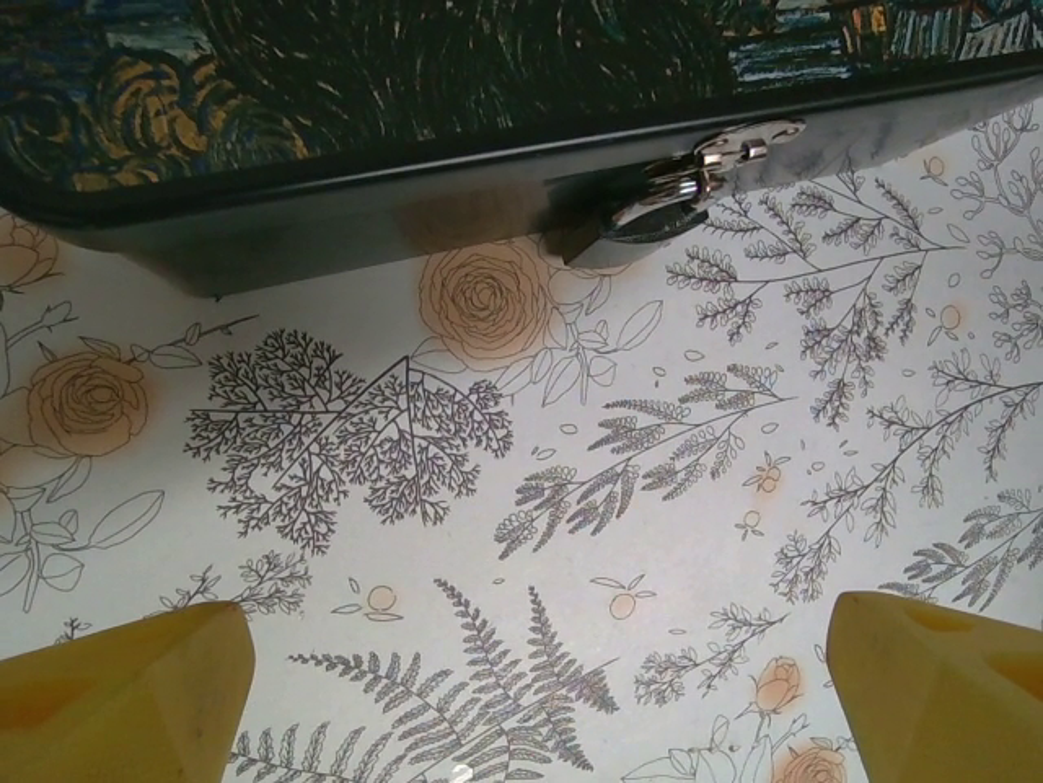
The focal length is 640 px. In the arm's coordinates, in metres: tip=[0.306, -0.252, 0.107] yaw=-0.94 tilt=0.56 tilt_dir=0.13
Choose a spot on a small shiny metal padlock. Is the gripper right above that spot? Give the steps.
Small shiny metal padlock: pixel (668, 188)
Going straight down, the gripper lands at: (445, 523)
Offset right in the picture ≈ 0.039 m
Offset up in the picture ≈ 0.079 m
Picture right, in the arm's axes = (cos(yaw), sin(yaw)) = (cos(-0.94), sin(-0.94)) = (0.590, -0.808)
Picture up, in the arm's axes = (-sin(yaw), cos(yaw)) = (0.808, 0.590)
Move = offset right * picture right + offset up * picture up = 0.039 * (0.590, -0.808) + 0.079 * (0.808, 0.590) = (0.087, 0.015) m
New position = tip + move = (0.306, -0.252) + (0.087, 0.015) = (0.393, -0.237) m
Distance to move = sqrt(0.087^2 + 0.015^2) = 0.088 m
Lined up (within 0.02 m)? 0.088 >= 0.02, so no
